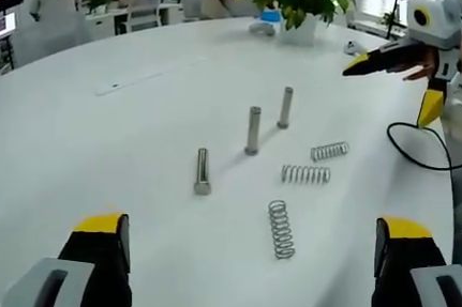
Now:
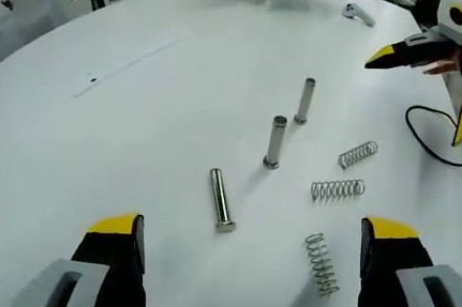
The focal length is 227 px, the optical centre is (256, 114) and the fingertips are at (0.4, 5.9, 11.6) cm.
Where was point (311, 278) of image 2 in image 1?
[272, 243]
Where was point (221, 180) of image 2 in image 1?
[206, 157]
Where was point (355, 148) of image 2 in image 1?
[327, 145]
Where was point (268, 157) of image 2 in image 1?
[248, 146]
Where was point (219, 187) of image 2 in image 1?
[203, 161]
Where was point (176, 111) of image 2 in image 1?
[180, 112]
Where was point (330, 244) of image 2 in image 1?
[293, 216]
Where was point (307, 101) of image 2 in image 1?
[287, 106]
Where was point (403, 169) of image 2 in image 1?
[376, 168]
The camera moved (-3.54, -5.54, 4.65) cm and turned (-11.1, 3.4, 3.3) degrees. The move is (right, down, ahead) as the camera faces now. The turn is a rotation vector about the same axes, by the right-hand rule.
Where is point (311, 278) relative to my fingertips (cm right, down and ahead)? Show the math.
In image 1: (272, 243)
Lens distortion: too large to triangulate
Depth ≈ 13.6 cm
Right of the camera ≈ 4.2 cm
Down from the camera ≈ 12.5 cm
From the fingertips = (right, down, depth) - fingertips = (4.2, 12.5, 13.6) - (0.4, 5.9, 11.6) = (3.8, 6.6, 2.0) cm
Between the fingers? no
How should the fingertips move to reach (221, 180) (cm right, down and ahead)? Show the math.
In image 1: (206, 157)
Lens distortion: small
With the camera's turn undone = (206, 157) rotated by (11.1, -3.4, -3.3) degrees = (194, 116)
Disparity in y = 116 - 180 = -64 px
Pixels from centre = 116 - 114 = 2 px
Depth = (focal length · move down - pixels from centre · move ahead) / disparity = (227 · (-5.54) - 2 · 4.65) / (-64) = (-1257.58 - 9.3) / (-64) = -1266.88 / (-64) = 19.8 cm
Right of the camera ≈ -3.2 cm
Down from the camera ≈ 6.0 cm
From the fingertips = (right, down, depth) - fingertips = (-3.2, 6.0, 19.8) - (0.4, 5.9, 11.6) = (-3.6, 0.1, 8.2) cm
Between the fingers? no
